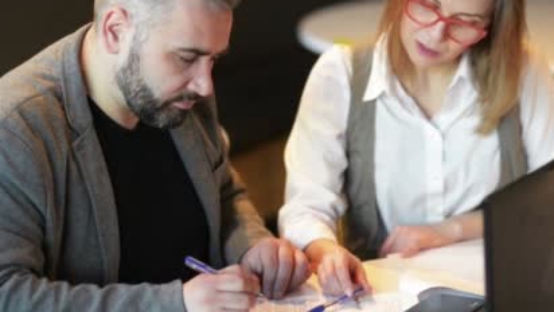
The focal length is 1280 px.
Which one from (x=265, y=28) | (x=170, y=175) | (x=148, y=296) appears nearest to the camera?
(x=148, y=296)

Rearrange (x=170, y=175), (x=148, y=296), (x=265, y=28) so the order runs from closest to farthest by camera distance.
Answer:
(x=148, y=296) → (x=170, y=175) → (x=265, y=28)

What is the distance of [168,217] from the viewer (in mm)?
2198

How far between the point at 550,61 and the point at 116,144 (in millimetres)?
1830

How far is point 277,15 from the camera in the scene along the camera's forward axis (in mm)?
5042

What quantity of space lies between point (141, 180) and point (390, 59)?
657 millimetres

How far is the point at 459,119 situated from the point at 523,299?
95cm

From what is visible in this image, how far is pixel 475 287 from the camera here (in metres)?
2.14

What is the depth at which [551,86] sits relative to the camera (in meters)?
2.62

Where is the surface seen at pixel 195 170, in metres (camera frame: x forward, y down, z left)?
(2.23, 0.02, 0.14)

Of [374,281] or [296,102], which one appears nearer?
[374,281]

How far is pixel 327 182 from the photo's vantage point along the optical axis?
2.58 m

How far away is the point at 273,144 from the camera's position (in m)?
5.06

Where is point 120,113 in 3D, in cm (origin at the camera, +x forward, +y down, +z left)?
(210, -7, 26)

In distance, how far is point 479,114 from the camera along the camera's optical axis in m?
2.58

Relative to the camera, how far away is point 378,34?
2.58 m

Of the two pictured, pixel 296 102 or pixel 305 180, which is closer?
pixel 305 180

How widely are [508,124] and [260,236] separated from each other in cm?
62

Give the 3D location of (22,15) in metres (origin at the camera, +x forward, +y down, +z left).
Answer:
(4.37, -0.48, 0.87)

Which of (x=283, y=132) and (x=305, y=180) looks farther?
(x=283, y=132)

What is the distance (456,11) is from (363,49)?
27 centimetres

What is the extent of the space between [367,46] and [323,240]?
1.63ft

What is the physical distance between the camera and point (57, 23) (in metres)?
4.45
